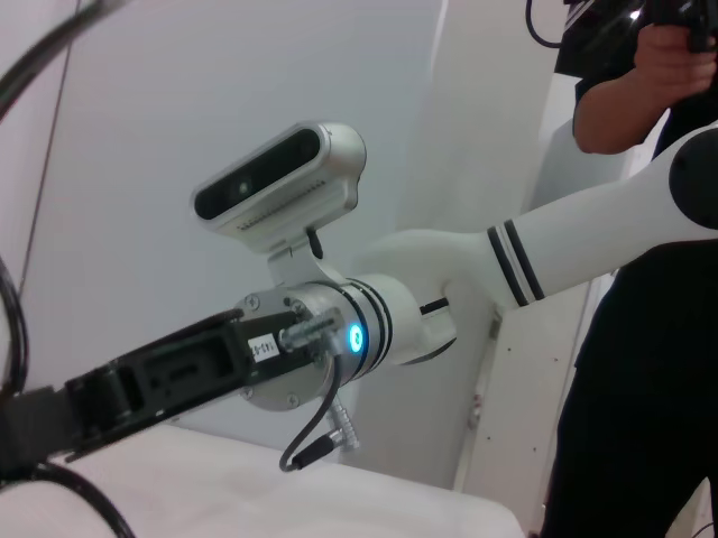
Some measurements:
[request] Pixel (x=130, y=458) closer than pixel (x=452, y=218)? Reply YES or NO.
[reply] YES.
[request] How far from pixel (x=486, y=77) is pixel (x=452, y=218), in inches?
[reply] Around 13.8 inches.
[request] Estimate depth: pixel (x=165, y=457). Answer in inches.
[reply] Roughly 26.3 inches.
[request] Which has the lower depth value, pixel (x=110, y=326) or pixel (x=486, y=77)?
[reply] I'd say pixel (x=110, y=326).
